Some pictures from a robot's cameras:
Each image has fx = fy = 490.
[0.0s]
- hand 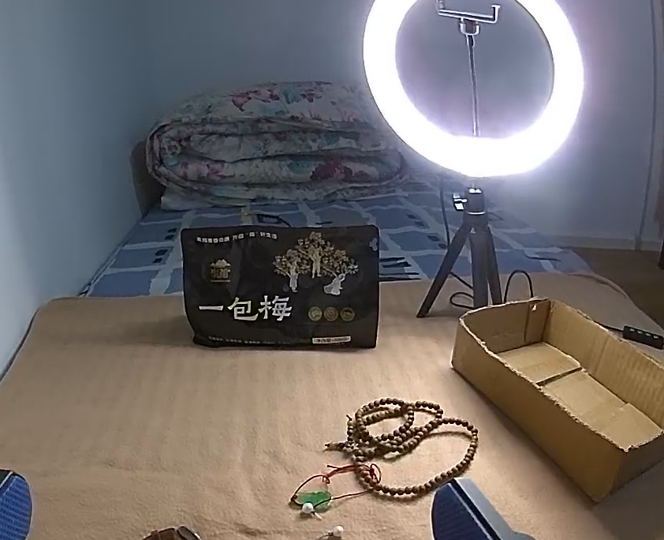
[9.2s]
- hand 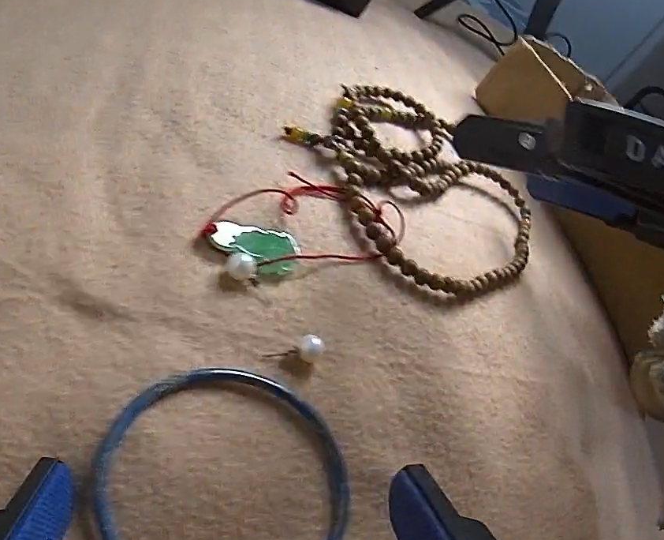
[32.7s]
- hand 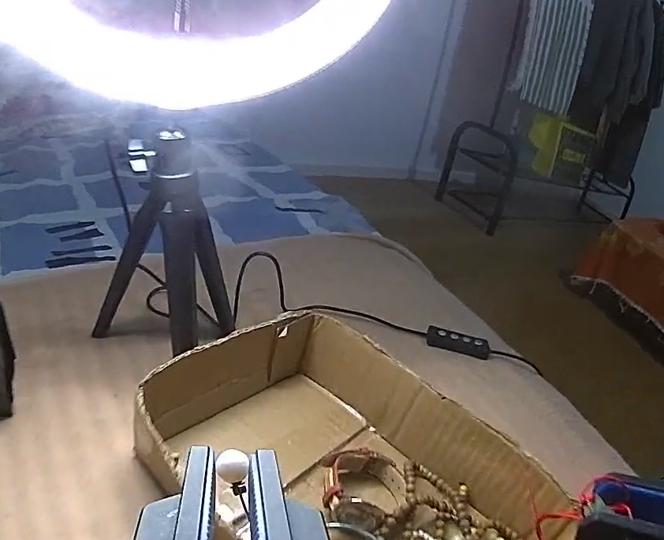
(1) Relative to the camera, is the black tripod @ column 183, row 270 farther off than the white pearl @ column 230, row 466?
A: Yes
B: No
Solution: A: Yes
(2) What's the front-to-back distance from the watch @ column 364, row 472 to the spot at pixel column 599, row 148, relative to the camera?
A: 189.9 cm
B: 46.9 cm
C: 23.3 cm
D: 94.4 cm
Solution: A: 189.9 cm
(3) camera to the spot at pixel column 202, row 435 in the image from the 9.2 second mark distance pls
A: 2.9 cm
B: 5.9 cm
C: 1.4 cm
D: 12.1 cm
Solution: D: 12.1 cm
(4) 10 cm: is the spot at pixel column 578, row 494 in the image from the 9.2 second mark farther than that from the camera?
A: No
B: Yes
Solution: B: Yes
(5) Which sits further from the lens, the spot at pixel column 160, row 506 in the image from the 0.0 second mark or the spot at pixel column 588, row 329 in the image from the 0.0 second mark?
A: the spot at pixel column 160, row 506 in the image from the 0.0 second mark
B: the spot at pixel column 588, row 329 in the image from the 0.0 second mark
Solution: B: the spot at pixel column 588, row 329 in the image from the 0.0 second mark
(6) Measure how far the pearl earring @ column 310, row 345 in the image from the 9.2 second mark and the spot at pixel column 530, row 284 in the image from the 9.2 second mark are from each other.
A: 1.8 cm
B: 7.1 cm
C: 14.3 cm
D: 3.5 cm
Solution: C: 14.3 cm
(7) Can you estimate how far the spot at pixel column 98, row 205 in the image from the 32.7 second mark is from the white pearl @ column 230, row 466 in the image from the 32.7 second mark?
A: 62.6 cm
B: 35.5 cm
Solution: A: 62.6 cm
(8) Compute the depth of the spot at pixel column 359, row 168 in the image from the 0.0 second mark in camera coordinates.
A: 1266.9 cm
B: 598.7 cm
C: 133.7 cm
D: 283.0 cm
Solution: C: 133.7 cm
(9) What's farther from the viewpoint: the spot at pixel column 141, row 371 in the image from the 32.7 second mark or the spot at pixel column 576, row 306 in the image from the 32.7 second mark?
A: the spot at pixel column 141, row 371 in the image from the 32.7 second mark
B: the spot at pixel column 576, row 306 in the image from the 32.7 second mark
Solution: B: the spot at pixel column 576, row 306 in the image from the 32.7 second mark
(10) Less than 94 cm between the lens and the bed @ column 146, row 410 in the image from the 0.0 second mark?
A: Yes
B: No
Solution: A: Yes
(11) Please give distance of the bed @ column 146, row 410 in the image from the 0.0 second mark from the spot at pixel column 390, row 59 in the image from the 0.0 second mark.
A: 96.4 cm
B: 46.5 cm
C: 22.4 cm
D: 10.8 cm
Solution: B: 46.5 cm
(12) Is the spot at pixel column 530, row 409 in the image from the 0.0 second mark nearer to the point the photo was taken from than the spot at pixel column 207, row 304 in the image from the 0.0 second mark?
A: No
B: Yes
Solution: B: Yes
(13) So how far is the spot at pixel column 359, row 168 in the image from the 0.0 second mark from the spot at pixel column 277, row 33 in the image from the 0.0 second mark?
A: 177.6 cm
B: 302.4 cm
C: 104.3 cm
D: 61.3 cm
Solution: D: 61.3 cm
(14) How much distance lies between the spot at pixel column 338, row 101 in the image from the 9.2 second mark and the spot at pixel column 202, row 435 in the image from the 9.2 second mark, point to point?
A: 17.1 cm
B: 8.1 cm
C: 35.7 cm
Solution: A: 17.1 cm
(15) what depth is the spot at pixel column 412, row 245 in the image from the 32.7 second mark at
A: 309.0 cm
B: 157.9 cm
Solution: B: 157.9 cm
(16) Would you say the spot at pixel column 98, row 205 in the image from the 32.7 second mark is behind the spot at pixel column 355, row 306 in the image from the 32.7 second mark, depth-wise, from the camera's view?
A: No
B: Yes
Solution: B: Yes
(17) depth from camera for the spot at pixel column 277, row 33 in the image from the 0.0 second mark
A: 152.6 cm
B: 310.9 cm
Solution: A: 152.6 cm
